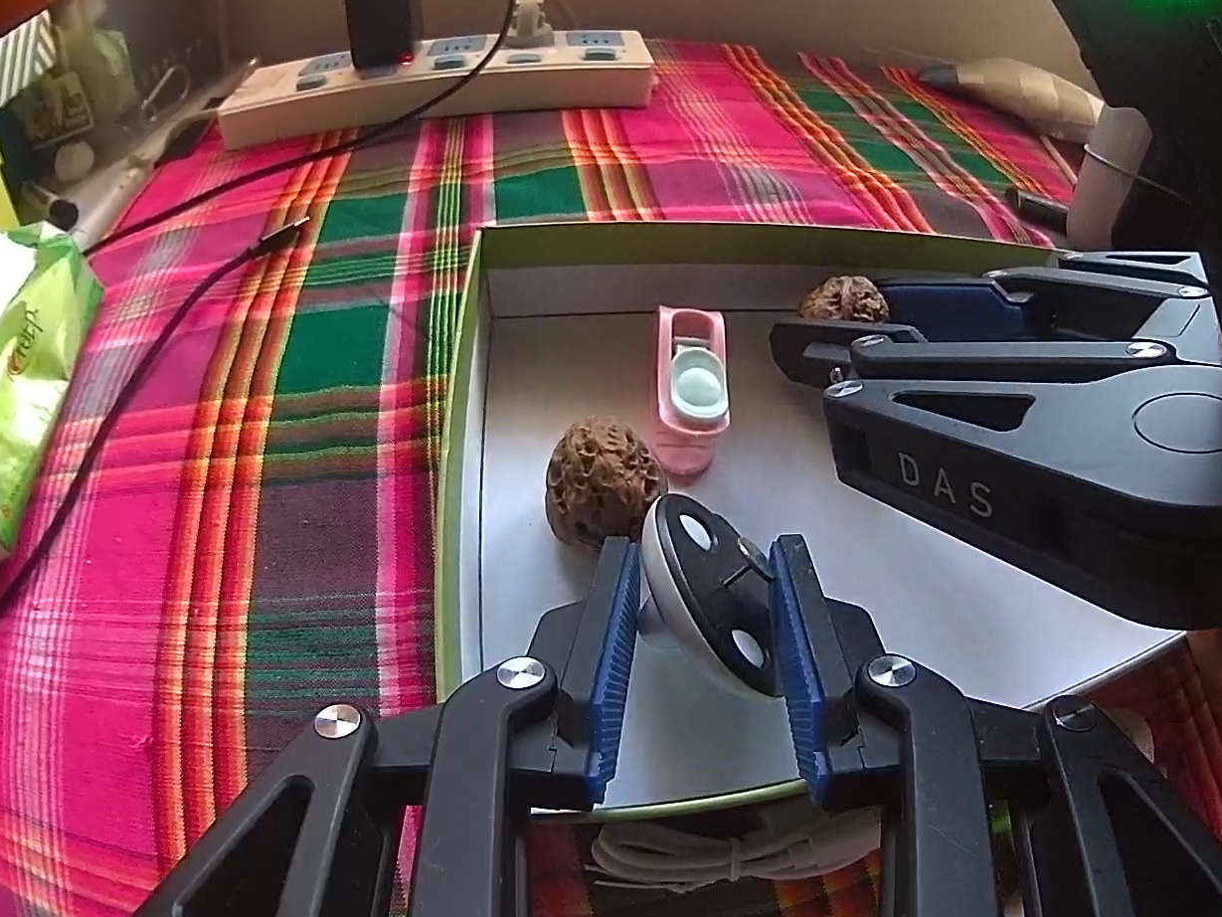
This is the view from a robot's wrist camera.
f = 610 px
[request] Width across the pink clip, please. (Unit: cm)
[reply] Looks like 1.7 centimetres.
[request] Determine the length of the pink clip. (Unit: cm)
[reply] Looks like 4.5 centimetres.
